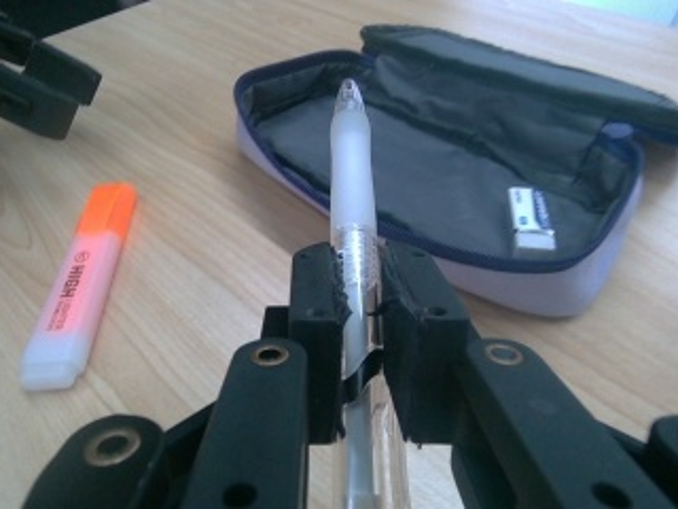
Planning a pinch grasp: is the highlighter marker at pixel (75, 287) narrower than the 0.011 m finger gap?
No.

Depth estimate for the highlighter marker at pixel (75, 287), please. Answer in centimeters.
About 21.1 cm.

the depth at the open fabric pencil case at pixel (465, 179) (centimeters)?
About 26.0 cm.

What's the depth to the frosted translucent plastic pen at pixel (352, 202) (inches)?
About 4.0 in.

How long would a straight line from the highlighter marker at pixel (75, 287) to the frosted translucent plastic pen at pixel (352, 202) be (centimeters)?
About 16.5 cm.

